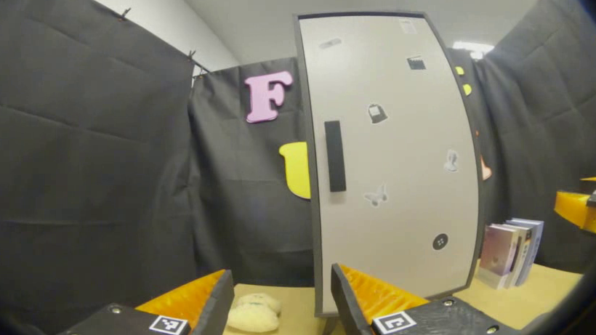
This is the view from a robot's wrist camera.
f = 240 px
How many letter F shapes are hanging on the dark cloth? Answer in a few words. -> Just one
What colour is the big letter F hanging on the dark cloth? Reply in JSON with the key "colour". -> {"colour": "pink"}
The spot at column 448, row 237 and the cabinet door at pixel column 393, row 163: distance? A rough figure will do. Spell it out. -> Nine inches
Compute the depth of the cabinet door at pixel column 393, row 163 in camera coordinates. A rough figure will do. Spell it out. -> Eighteen inches
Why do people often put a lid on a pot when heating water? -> A lid keeps the heat in, so the water boils sooner.
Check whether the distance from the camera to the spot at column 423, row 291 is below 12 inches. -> Nope
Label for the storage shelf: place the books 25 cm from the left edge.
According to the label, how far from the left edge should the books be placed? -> The books should be placed 25 cm from the left edge.
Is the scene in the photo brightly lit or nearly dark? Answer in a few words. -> Fairly brightly lit
